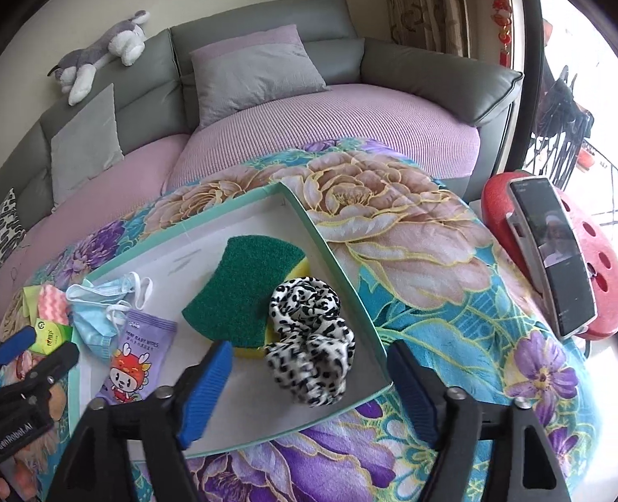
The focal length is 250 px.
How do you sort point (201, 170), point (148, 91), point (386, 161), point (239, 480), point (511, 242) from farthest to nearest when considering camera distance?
point (148, 91)
point (201, 170)
point (386, 161)
point (511, 242)
point (239, 480)

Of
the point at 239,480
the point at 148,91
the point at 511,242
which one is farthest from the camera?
the point at 148,91

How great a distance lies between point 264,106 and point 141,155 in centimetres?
41.7

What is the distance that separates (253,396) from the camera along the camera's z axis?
0.15 m

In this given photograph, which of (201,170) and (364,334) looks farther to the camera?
(201,170)

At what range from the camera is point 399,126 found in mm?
483

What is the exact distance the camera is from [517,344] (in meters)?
0.13

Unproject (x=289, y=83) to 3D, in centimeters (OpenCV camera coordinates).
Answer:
(-5.7, -51.3, 64.3)

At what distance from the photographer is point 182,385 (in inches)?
2.78

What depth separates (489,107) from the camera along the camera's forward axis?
0.47 m

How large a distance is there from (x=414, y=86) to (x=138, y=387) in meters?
0.92

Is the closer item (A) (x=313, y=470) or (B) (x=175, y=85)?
(A) (x=313, y=470)

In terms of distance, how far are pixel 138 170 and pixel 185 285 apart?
52.8 cm

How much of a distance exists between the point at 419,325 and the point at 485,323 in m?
0.05

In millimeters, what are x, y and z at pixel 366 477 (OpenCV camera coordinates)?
(37, 140, 106)

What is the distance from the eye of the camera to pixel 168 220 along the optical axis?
0.32 meters

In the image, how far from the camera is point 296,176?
332 millimetres

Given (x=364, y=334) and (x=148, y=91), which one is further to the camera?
(x=148, y=91)

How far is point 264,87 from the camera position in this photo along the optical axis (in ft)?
2.08

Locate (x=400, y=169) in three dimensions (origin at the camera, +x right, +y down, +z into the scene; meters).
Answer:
(0.119, -0.109, 0.304)

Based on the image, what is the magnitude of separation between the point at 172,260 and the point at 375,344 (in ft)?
0.76

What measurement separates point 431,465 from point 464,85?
2.601 feet

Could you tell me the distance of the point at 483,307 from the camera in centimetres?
15.1
